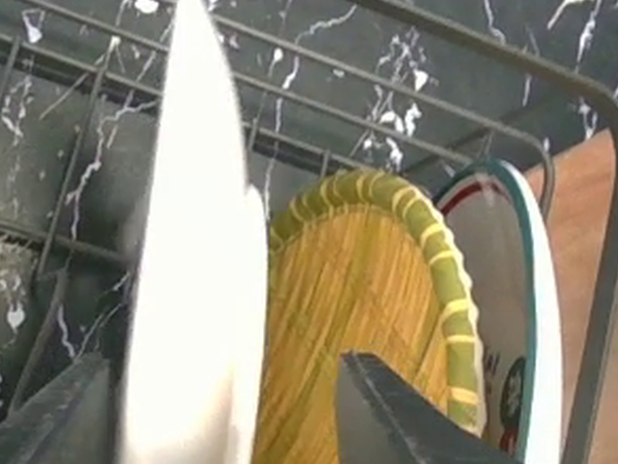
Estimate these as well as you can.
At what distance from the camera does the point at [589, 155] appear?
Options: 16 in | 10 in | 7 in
16 in
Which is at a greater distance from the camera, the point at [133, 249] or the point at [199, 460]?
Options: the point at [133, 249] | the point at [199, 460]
the point at [133, 249]
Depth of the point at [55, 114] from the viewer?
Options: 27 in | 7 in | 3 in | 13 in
13 in
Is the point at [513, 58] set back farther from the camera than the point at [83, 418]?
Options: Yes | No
Yes
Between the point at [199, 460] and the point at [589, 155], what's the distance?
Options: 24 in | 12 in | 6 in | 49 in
12 in
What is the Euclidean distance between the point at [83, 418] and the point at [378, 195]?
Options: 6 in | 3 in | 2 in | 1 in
6 in
